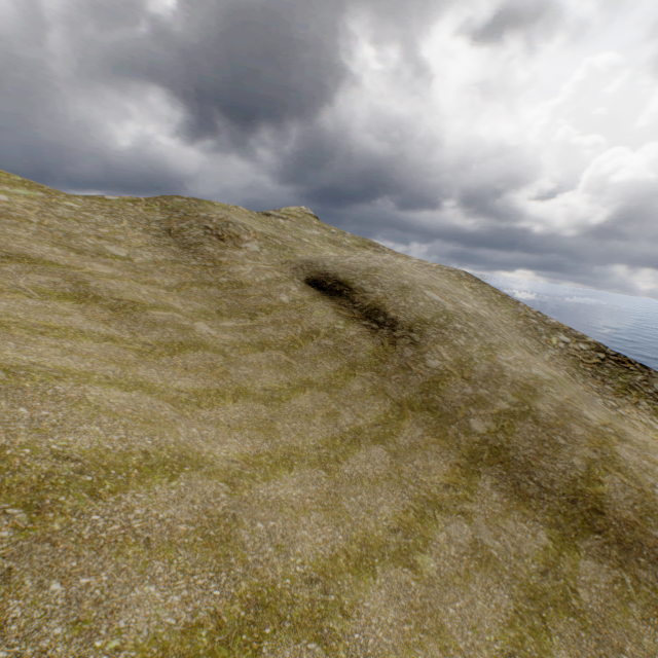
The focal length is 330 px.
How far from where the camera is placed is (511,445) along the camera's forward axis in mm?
12469

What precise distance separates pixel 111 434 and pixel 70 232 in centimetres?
1708

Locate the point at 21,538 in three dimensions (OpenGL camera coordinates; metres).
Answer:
(-3.97, -2.70, -4.24)

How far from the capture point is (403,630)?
6.23m

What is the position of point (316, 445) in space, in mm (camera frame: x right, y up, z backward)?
(-404, -3672, -10352)

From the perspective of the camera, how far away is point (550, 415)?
46.2 ft

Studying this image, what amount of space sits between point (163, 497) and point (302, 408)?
6.37 m

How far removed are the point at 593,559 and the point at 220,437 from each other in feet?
36.3

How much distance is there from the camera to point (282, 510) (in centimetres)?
723

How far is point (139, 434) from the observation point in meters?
6.83

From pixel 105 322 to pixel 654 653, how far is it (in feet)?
58.4

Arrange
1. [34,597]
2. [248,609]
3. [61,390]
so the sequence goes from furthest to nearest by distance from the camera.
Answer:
[61,390] > [248,609] > [34,597]

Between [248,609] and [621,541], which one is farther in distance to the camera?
[621,541]

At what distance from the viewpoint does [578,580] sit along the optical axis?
8.92 m

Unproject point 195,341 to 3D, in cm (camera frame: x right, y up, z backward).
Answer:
(-530, -51, -1309)

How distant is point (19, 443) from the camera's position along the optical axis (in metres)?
5.12

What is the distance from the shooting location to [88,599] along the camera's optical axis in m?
4.13

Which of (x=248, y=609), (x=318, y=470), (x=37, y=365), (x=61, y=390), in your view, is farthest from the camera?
(x=318, y=470)

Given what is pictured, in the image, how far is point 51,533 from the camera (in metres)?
4.45

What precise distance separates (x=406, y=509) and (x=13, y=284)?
572 inches

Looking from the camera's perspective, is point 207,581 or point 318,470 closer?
point 207,581

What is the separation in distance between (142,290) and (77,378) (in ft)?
28.9

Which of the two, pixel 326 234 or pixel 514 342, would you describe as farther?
pixel 326 234
